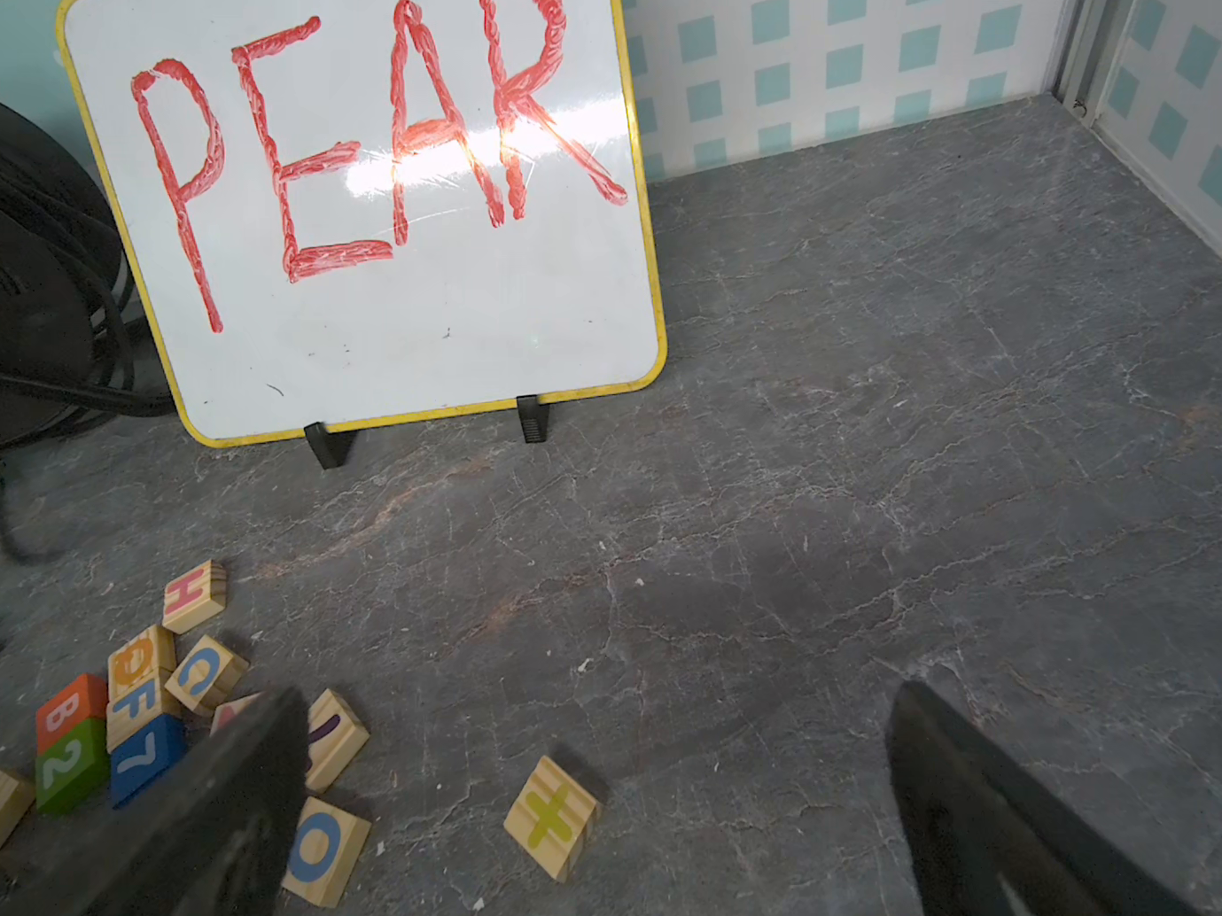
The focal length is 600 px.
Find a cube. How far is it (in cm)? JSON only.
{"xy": [154, 748], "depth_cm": 30.9}
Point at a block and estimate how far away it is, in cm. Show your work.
Position in the image: (556, 811)
Edge pixels: (519, 796), (582, 838)
Apparent size = √((582 − 519)² + (838 − 796)²) = 76 px
Real size ≈ 3.0 cm
Distance from the camera = focal length × real size ÷ apparent size = 600 × 3.0 ÷ 76 = 23.7 cm
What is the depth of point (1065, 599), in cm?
26.2
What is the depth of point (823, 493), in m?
0.321
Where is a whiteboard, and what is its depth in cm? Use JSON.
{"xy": [462, 308], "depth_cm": 38.2}
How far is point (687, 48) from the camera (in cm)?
51.6
